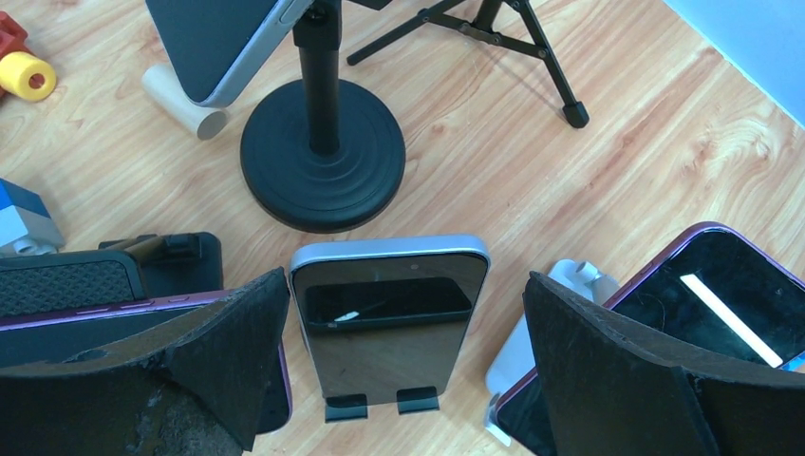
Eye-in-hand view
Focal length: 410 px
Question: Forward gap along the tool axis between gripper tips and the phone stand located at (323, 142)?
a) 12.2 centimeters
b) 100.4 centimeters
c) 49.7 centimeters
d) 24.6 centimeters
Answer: a) 12.2 centimeters

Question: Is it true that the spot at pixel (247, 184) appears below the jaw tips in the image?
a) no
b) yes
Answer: a) no

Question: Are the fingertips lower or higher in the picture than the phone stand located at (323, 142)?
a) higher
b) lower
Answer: b) lower

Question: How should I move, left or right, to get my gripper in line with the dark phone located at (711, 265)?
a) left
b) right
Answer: b) right

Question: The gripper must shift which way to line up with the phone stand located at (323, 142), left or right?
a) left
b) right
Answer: a) left

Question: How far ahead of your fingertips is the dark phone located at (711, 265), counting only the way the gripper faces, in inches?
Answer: 0.6 inches

